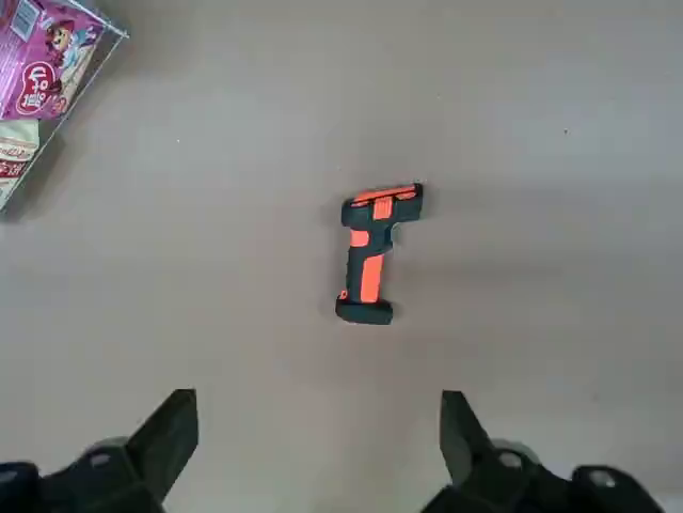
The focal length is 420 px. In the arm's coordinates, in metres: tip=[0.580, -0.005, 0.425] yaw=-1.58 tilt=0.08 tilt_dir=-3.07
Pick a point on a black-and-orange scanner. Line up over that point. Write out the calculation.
Black-and-orange scanner: at (372, 253)
Spot straight below the gripper: (340, 235)
Offset right in the picture ≈ 0.042 m
Offset up in the picture ≈ -0.018 m
Picture right, in the arm's axes = (cos(yaw), sin(yaw)) = (cos(-1.58), sin(-1.58)) = (-0.009, -1.000)
Picture up, in the arm's axes = (-sin(yaw), cos(yaw)) = (1.000, -0.009)
Move = offset right × picture right + offset up × picture up = 0.042 × (-0.009, -1.000) + (-0.018) × (1.000, -0.009) = (-0.018, -0.042) m
Target = tip + move = (0.580, -0.005) + (-0.018, -0.042) = (0.562, -0.047) m
Length of the move = √((-0.018)² + (-0.042)²) = 0.046 m
Lined up before the move (within 0.02 m)? 0.046 ≥ 0.02, so no
